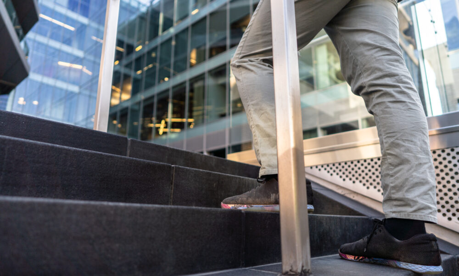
Can u tell how long the colorful shoe sole at <260, 208> is
(Unit: centimeters)
28.7 cm.
Is the breadth of the black sneaker at <263, 197> smaller than 20 cm?
Yes.
What's your best estimate of how long the black sneaker at <263, 197> is (centimeters)?
28.4 cm.
